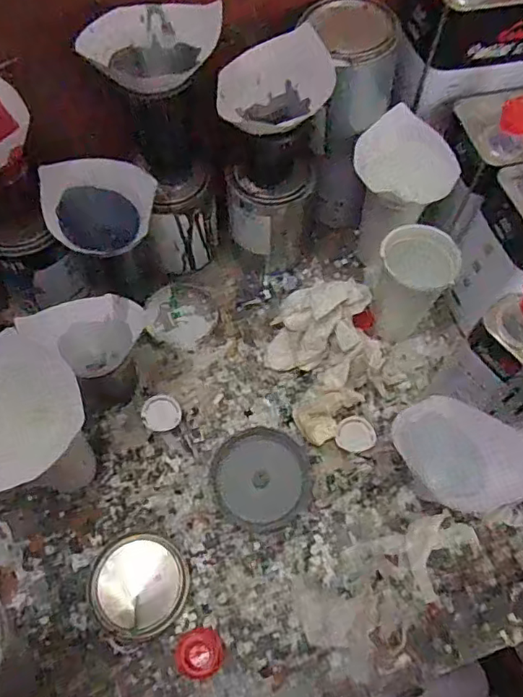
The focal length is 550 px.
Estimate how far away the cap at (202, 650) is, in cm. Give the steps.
Edge pixels: (201, 627), (201, 680)
Physical size ≈ 5.0 cm
Apparent size = 680 − 627 = 53 px
Distance = focal length × physical size / apparent size = 550 × 5.0 / 53 = 51.9 cm
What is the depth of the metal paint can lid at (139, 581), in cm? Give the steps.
Edge pixels: (139, 533), (139, 641)
Physical size ≈ 10.8 cm
Apparent size = 641 − 533 = 108 px
Distance = focal length × physical size / apparent size = 550 × 10.8 / 108 = 55.0 cm
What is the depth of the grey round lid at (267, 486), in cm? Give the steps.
Edge pixels: (260, 427), (260, 533)
Physical size ≈ 11.5 cm
Apparent size = 533 − 427 = 106 px
Distance = focal length × physical size / apparent size = 550 × 11.5 / 106 = 59.7 cm
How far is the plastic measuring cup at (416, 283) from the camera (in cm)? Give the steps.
Edge pixels: (404, 225), (404, 339)
Physical size ≈ 13.2 cm
Apparent size = 339 − 225 = 114 px
Distance = focal length × physical size / apparent size = 550 × 13.2 / 114 = 63.7 cm
